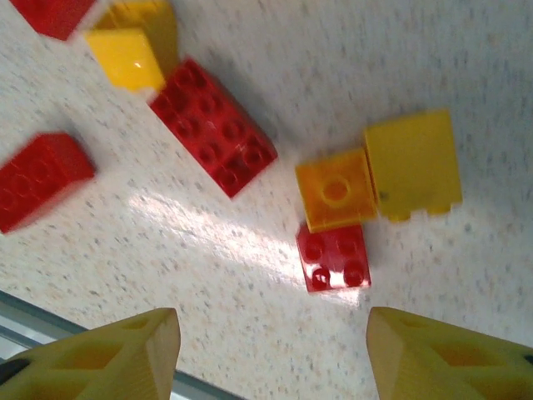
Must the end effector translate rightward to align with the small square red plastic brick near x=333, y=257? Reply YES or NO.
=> YES
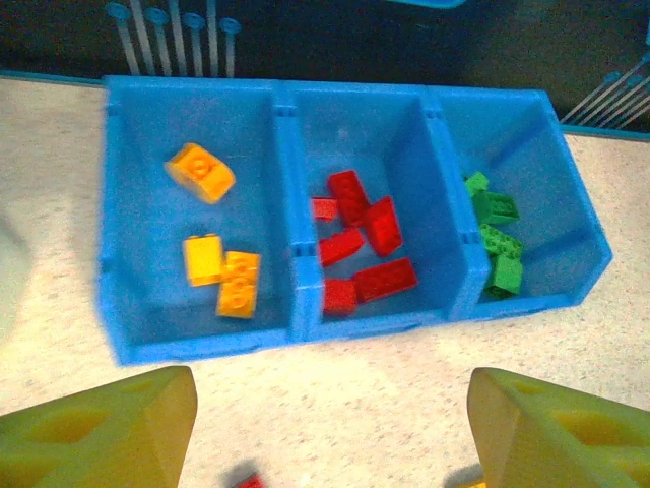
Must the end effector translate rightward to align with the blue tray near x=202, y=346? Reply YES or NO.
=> NO
